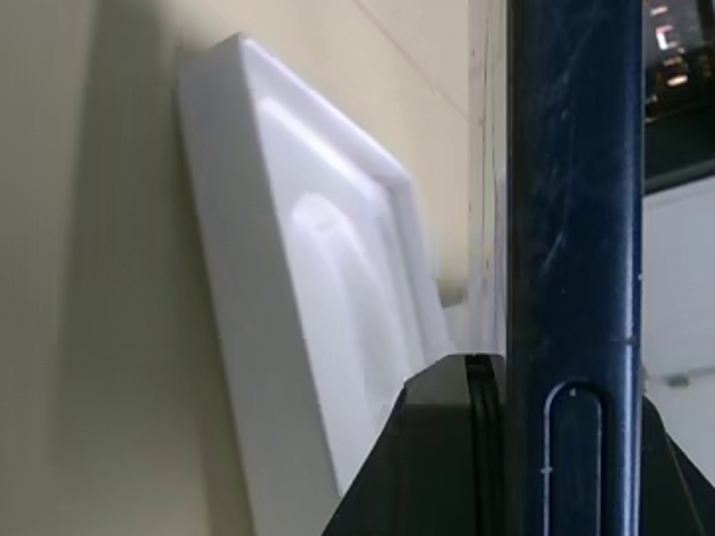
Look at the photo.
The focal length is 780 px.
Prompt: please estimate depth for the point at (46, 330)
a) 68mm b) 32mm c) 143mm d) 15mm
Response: c)

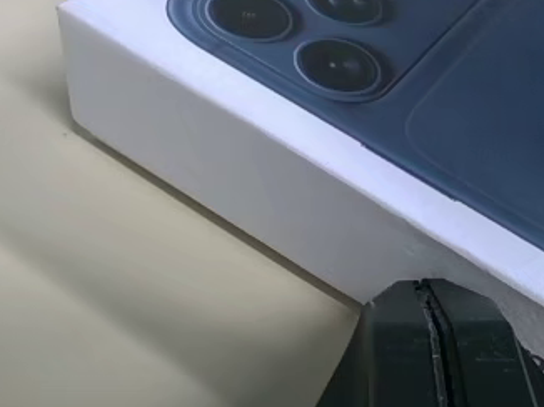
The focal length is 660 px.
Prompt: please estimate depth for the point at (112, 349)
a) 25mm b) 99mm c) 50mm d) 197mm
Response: b)

